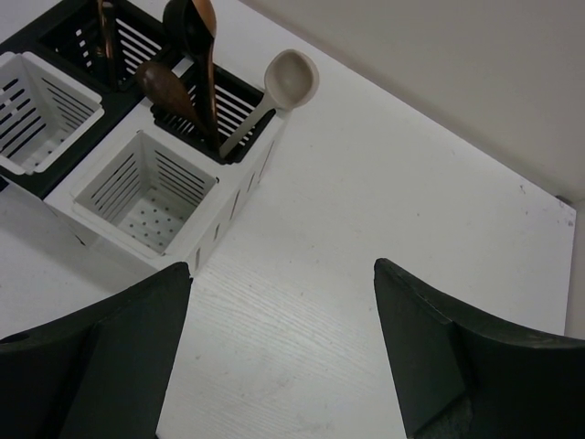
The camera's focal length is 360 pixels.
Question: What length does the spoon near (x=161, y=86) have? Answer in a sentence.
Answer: I'd guess 8.1cm.

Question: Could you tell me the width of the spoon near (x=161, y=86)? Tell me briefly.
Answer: Just about 2.5cm.

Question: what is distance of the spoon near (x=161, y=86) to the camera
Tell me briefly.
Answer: 28.6cm from the camera.

